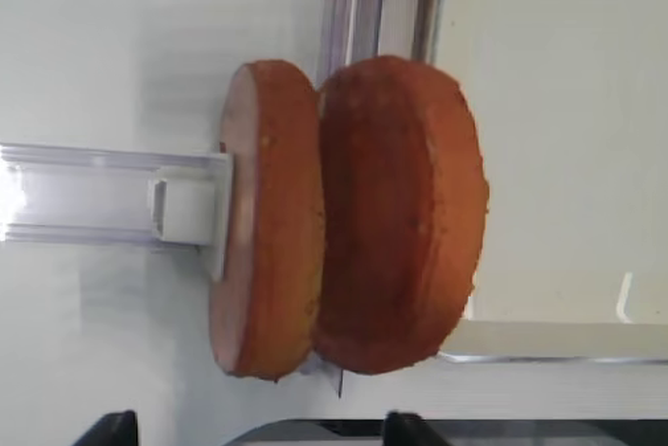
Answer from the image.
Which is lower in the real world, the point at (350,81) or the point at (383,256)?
the point at (350,81)
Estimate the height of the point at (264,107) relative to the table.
8.6 cm
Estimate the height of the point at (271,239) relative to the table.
9.8 cm
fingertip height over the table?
13.5 cm
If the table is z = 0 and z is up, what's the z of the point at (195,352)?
0.0 cm
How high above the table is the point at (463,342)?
1.5 cm
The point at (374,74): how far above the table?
6.3 cm
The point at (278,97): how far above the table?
8.4 cm
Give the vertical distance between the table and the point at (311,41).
0.0 cm
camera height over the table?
24.4 cm
